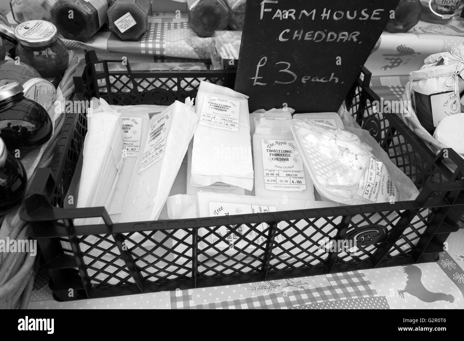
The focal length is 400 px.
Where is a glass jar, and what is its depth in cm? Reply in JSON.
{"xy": [41, 47], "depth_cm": 54.4}
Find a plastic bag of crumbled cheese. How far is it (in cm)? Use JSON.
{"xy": [343, 164], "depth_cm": 51.2}
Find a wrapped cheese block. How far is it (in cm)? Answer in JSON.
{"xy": [100, 158], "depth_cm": 47.5}
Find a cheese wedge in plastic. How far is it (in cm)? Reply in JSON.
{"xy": [159, 162], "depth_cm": 48.7}
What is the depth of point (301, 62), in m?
0.57
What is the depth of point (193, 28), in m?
0.77
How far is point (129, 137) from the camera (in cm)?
56.0
